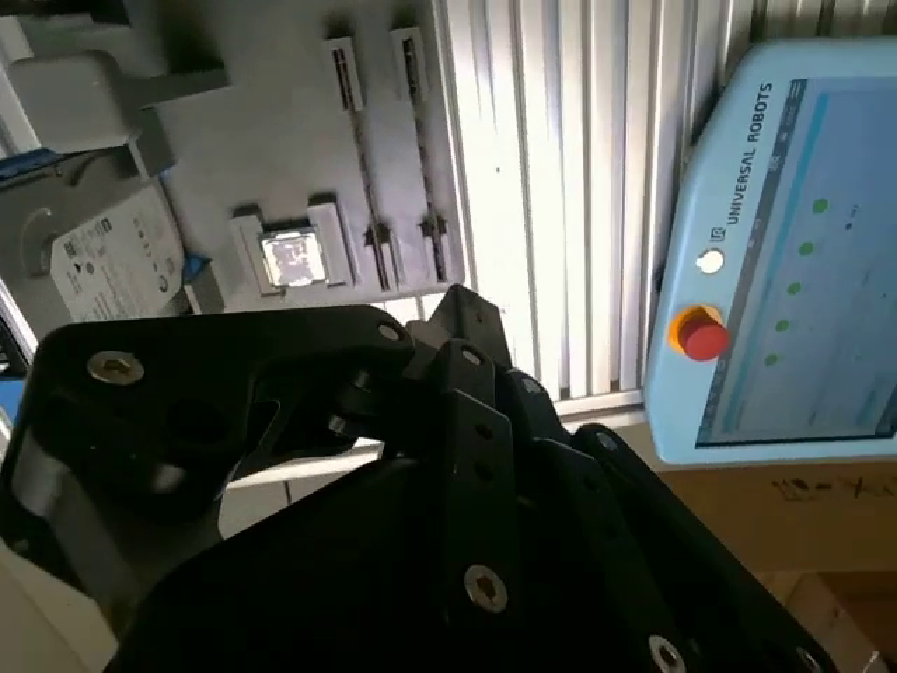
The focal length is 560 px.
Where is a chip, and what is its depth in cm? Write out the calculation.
Pixel: (292, 258)
Endpoints: (264, 263), (321, 253)
Apparent size = √((321 - 264)² + (263 - 253)²) = 58 px
Actual size ≈ 3.6 cm
Depth = focal length · actual size / apparent size = 560 · 3.6 / 58 = 34.8 cm
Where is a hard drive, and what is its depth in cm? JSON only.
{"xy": [119, 253], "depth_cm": 27.3}
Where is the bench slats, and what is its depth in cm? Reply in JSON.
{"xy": [561, 168], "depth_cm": 34.8}
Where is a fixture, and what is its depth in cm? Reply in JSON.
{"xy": [268, 140], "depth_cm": 31.8}
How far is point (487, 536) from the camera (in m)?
0.07
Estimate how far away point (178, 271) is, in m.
0.33
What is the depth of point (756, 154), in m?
0.32
